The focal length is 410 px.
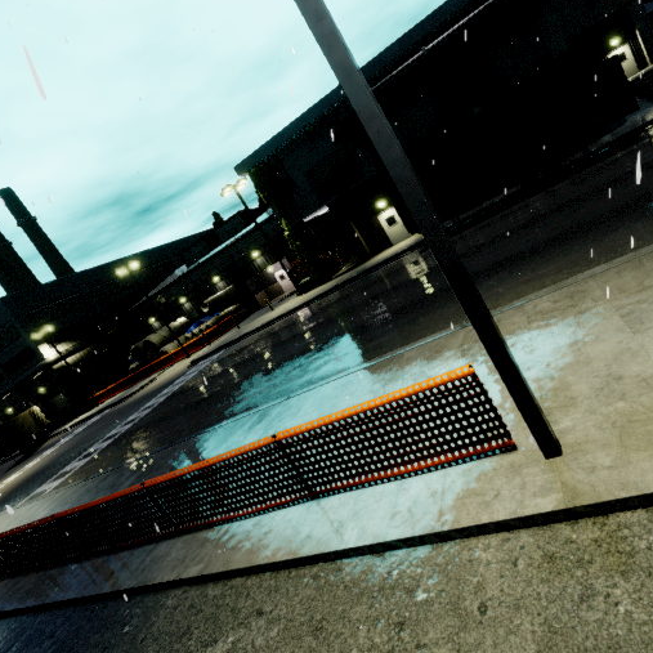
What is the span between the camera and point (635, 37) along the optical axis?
2921cm

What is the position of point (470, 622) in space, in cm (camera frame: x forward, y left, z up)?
(341, -118, -239)

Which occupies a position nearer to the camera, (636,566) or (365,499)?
(636,566)

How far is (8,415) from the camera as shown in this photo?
5596 centimetres

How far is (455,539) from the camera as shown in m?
4.18

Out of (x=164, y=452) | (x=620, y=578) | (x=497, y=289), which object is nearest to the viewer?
(x=620, y=578)

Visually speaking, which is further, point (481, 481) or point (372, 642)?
point (481, 481)

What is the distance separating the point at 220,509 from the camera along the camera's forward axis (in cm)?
752

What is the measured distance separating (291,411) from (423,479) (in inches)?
208

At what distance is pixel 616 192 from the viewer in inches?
460

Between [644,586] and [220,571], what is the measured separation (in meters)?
4.93

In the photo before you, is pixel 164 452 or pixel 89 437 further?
pixel 89 437

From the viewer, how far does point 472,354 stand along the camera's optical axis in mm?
7174

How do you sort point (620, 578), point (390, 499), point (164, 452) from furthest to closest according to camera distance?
point (164, 452)
point (390, 499)
point (620, 578)

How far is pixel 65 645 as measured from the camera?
6834mm

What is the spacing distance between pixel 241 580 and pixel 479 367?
179 inches

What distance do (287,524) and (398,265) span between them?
17.6 metres

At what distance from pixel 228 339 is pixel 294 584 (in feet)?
98.2

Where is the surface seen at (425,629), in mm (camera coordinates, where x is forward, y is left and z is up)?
(3596, -857, -2552)

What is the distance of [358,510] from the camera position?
5254 millimetres

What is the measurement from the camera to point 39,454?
37735 mm

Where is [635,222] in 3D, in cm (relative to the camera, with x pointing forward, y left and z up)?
(890, -716, 242)

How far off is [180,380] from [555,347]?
27.1 metres
